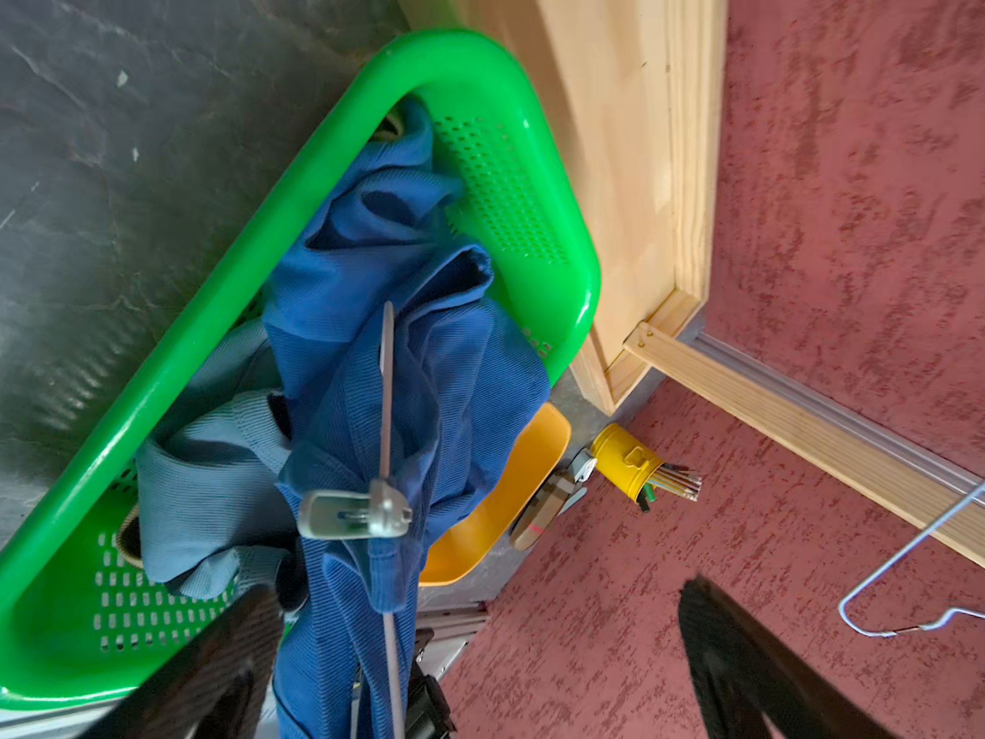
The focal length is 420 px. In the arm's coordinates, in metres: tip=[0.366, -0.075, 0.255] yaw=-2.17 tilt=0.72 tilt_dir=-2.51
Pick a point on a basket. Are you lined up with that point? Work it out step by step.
Basket: pixel (64, 629)
Spot straight below the gripper: (211, 242)
Error right in the picture ~ -0.139 m
Error up in the picture ~ -0.135 m
Picture right, in the arm's axes = (cos(yaw), sin(yaw)) = (cos(-2.17), sin(-2.17)) = (-0.564, -0.826)
Picture up, in the arm's axes = (-sin(yaw), cos(yaw)) = (0.826, -0.564)
Move = error right * picture right + error up * picture up = -0.139 * (-0.564, -0.826) + (-0.135) * (0.826, -0.564) = (-0.033, 0.191) m
New position = tip + move = (0.366, -0.075) + (-0.033, 0.191) = (0.333, 0.116) m
Distance to move = sqrt((-0.033)**2 + 0.191**2) = 0.194 m
Lined up (within 0.02 m)? 0.194 >= 0.02, so no
